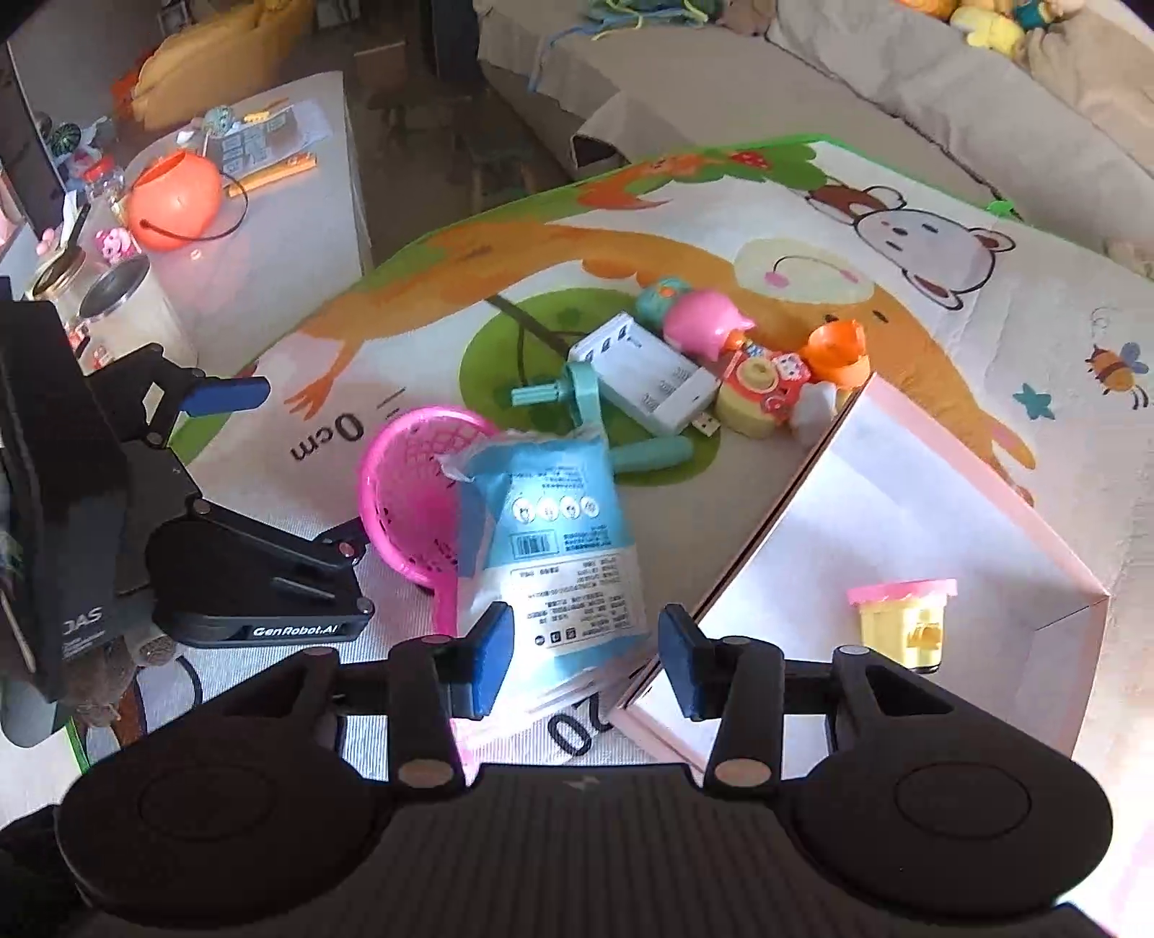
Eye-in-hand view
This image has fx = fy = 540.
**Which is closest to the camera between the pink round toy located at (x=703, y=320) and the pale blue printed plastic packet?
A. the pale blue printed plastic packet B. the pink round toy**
A

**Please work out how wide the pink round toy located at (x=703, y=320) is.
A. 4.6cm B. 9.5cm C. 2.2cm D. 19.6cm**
A

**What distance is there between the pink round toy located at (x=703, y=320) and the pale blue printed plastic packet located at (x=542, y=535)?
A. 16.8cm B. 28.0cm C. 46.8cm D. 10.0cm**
A

